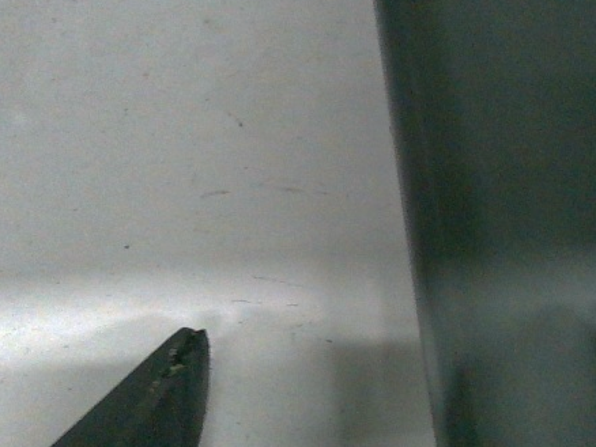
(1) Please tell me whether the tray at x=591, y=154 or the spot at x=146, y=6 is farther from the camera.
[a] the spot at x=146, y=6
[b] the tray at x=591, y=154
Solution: [a] the spot at x=146, y=6
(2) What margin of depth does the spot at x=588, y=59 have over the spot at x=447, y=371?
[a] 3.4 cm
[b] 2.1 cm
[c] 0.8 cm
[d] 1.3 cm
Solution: [a] 3.4 cm
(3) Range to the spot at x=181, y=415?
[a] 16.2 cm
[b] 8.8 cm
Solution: [b] 8.8 cm
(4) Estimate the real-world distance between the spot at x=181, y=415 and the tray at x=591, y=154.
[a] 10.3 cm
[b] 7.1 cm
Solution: [a] 10.3 cm
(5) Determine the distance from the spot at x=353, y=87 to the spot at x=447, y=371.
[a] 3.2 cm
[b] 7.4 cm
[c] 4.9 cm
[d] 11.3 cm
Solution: [b] 7.4 cm
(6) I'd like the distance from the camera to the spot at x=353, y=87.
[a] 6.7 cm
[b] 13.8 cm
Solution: [b] 13.8 cm
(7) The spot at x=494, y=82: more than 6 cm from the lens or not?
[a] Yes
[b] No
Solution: [a] Yes
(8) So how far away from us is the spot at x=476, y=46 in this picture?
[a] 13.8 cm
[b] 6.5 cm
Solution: [a] 13.8 cm
